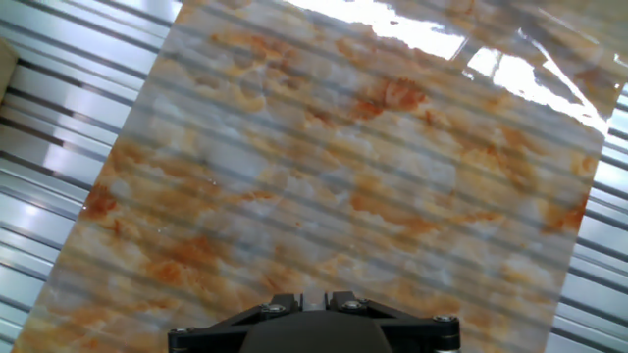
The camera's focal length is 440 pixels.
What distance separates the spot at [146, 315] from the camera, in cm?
About 54.3 cm from the camera.
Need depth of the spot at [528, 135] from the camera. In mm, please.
Around 607 mm.
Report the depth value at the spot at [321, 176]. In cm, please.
Somewhere near 58.4 cm.
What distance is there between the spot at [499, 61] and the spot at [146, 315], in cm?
Looks like 57.6 cm.
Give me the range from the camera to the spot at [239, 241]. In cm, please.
The camera is 56.4 cm from the spot at [239, 241].
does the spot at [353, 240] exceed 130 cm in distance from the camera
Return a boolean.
false
